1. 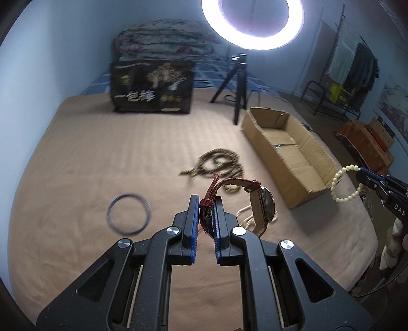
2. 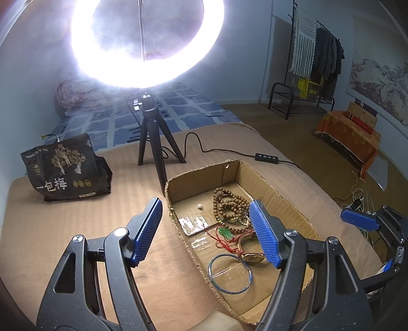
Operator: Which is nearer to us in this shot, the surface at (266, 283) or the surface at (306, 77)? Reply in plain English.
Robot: That's the surface at (266, 283).
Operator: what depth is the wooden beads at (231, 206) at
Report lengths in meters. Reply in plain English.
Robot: 0.285 m from the camera.
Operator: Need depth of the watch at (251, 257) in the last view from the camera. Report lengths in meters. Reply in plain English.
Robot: Roughly 0.194 m from the viewpoint.
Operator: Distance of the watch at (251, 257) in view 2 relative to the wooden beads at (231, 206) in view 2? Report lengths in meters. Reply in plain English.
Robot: Somewhere around 0.109 m.
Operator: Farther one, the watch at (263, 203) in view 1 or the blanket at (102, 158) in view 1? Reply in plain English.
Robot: the blanket
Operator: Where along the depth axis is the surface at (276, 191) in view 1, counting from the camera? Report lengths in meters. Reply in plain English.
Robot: 0.290 m, roughly.
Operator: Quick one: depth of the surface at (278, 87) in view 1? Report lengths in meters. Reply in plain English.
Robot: Roughly 1.805 m.
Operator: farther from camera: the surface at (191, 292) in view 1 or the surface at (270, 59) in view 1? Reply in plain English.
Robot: That would be the surface at (270, 59) in view 1.
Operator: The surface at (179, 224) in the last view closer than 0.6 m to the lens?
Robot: yes
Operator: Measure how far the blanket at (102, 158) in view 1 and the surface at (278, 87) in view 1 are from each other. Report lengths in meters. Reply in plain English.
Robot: About 2.190 m, straight-line.
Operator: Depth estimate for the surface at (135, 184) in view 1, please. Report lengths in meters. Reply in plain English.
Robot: I'd say 0.255 m.
